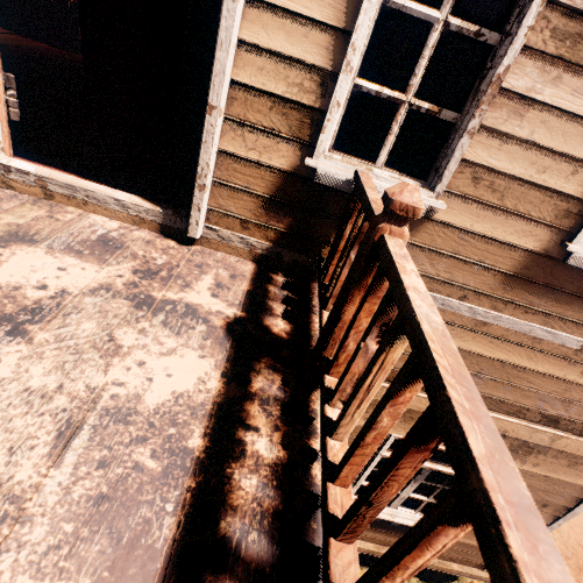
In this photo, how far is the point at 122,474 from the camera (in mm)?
1325

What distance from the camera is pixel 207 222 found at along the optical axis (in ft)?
9.72

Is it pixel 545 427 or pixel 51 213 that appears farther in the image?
pixel 545 427

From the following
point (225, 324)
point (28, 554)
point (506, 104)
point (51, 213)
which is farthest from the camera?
point (51, 213)

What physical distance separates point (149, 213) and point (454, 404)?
2.73 meters

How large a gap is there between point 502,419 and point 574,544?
6.62m

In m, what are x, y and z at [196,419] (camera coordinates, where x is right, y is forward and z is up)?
(-0.43, 1.63, -0.59)

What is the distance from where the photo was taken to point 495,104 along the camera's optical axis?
8.21ft

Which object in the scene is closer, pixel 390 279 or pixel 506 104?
pixel 390 279

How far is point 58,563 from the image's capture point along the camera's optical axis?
104cm

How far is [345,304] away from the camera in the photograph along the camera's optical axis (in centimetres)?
181

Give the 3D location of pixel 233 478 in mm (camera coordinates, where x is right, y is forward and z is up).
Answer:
(-237, 1447, -764)

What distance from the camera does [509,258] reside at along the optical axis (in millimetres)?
2998

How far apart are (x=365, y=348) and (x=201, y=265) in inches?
66.2

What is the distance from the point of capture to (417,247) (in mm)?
2995

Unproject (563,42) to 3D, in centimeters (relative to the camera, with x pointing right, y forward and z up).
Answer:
(156, 234, 141)

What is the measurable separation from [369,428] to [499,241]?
2345 millimetres

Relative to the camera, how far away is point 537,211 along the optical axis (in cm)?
281

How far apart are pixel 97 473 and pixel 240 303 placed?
4.64 feet

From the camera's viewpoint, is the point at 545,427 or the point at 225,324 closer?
the point at 225,324

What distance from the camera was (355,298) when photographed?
1788mm

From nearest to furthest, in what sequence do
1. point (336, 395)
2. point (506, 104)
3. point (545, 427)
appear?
point (336, 395) < point (506, 104) < point (545, 427)

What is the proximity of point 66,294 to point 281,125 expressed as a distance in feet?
5.69
